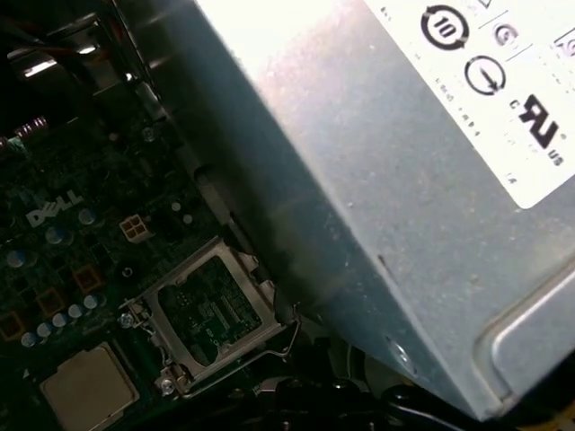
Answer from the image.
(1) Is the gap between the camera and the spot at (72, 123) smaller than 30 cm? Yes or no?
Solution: yes
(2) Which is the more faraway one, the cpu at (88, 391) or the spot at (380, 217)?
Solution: the cpu at (88, 391)
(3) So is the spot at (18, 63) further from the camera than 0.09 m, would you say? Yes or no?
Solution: yes
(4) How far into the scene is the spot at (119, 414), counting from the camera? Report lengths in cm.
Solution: approximately 15.6 cm
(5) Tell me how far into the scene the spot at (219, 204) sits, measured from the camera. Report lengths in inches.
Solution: approximately 7.4 in
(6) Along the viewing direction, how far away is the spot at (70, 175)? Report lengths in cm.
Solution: approximately 17.6 cm
